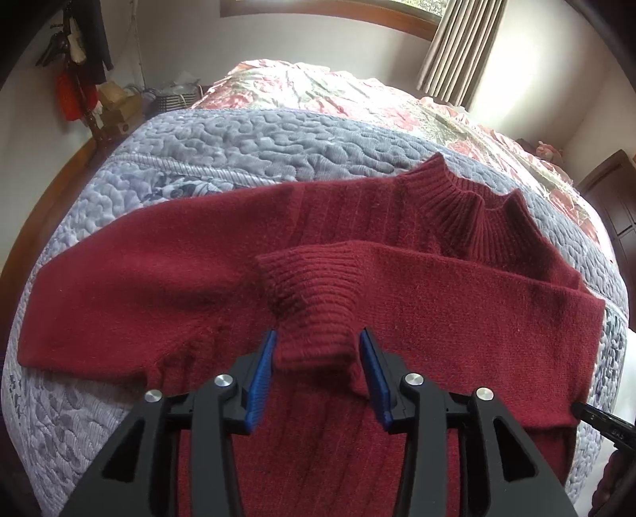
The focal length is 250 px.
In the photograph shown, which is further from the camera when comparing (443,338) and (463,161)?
(463,161)

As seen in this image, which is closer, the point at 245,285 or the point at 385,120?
the point at 245,285

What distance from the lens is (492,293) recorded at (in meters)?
0.168

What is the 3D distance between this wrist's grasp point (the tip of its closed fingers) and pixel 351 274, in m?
0.051

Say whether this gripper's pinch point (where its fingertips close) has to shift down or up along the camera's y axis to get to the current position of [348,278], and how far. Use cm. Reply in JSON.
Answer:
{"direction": "up", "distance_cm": 2.9}

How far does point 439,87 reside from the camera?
100.4 cm

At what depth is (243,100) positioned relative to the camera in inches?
26.51

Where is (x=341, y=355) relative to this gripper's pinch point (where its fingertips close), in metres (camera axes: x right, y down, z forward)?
(0.014, 0.016, 0.009)

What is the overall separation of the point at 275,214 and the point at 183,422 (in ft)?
0.549

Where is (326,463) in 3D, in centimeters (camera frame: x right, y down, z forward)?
(0.6, 12.6, 12.4)

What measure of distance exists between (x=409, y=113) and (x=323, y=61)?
910 mm

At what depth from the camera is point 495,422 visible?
5.2 cm

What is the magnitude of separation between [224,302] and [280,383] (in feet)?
0.233

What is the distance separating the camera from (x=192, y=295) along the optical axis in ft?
0.546

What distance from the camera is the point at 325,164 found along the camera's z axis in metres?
0.229

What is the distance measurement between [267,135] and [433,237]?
21.8cm

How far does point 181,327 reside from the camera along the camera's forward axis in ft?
0.509

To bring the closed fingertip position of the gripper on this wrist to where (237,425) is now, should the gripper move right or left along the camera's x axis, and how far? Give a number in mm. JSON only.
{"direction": "left", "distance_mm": 25}

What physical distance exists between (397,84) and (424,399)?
1.724 m

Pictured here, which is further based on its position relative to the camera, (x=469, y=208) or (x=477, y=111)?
(x=477, y=111)

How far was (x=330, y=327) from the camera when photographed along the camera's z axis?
0.143m

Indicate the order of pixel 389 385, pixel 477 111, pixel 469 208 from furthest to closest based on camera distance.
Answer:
pixel 477 111 > pixel 469 208 > pixel 389 385

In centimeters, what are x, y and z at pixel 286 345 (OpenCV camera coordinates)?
(-2.0, 4.7, 14.8)

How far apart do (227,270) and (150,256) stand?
0.074 m

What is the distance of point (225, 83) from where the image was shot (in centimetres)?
75.9

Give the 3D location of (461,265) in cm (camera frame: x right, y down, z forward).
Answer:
(11.9, -0.5, 17.7)

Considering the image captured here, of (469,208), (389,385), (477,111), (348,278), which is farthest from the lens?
(477,111)
